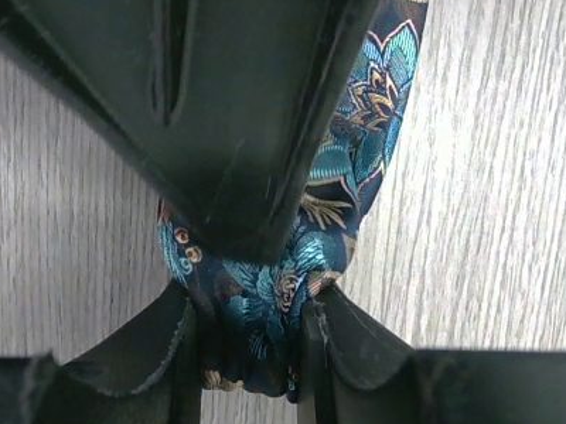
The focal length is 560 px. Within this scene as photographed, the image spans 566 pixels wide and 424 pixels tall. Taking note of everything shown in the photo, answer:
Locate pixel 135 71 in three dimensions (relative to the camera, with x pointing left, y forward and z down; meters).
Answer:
(0.020, 0.075, -0.019)

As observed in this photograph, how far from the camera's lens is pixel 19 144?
0.147 m

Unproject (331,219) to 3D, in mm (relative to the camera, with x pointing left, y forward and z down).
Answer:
(-10, 113, 1)

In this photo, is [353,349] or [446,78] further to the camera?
[446,78]

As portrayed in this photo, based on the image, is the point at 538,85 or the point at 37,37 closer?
the point at 37,37

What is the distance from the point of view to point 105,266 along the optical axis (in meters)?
0.154

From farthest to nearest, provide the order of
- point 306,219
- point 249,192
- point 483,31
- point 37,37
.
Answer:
point 483,31 → point 306,219 → point 249,192 → point 37,37

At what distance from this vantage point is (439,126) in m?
0.150

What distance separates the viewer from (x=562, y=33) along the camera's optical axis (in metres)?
0.147

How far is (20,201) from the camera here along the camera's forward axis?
0.149 meters

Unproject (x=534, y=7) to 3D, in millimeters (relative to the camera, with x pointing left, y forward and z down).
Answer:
(-66, 145, -54)

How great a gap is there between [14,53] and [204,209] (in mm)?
39

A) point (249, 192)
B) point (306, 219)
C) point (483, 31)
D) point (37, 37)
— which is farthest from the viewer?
point (483, 31)

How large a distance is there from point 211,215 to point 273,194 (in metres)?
0.013

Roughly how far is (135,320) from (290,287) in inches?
1.21

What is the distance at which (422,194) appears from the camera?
0.153 metres

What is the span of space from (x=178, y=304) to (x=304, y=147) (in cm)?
4.3

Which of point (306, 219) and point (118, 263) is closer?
point (306, 219)

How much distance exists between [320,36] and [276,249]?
45 millimetres

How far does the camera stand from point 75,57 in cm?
7.4

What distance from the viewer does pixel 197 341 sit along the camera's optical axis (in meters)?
0.087

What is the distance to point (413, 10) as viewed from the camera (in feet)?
0.387
